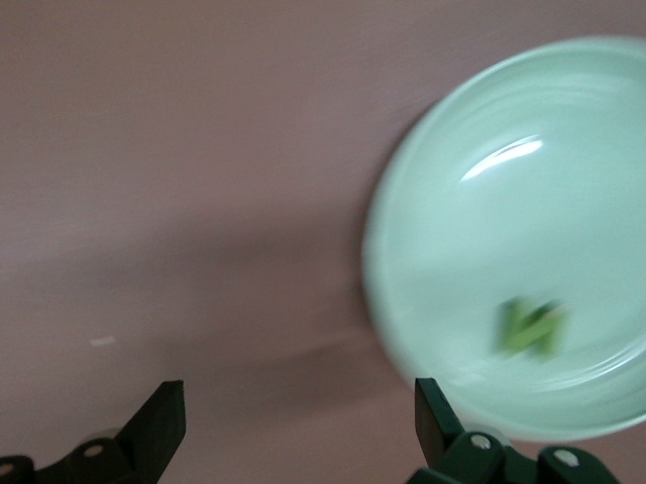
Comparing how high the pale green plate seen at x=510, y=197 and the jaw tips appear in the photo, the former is higher.
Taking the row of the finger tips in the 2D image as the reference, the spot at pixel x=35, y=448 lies below it.
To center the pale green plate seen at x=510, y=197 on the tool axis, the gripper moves 111 mm right and 79 mm up.
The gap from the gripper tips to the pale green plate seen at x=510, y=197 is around 146 mm.
